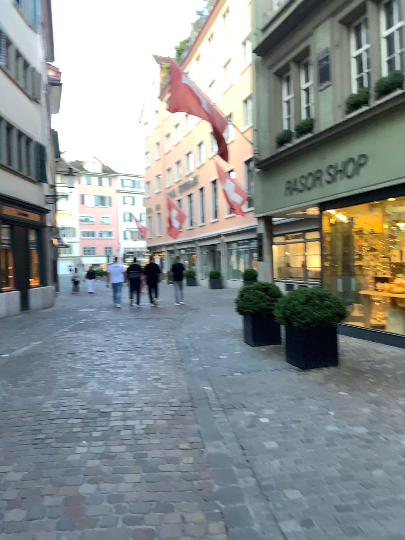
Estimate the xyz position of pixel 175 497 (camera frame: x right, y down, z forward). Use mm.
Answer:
(-150, 1321, 2543)

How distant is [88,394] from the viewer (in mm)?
4398

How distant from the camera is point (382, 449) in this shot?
10.2 ft

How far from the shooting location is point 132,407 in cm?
406

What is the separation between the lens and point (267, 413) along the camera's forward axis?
3.91m

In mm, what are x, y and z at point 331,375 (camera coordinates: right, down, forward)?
(1438, 1237, 4996)

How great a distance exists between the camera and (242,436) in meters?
3.43

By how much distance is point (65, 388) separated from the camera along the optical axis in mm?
4590

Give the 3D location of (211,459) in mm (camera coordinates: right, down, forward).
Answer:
(63, 1320, 3035)

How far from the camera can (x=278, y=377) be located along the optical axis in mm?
4926

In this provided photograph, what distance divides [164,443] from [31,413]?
4.40 feet

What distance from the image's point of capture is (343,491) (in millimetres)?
2576

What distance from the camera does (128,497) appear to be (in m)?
2.53

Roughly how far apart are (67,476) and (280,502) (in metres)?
1.29
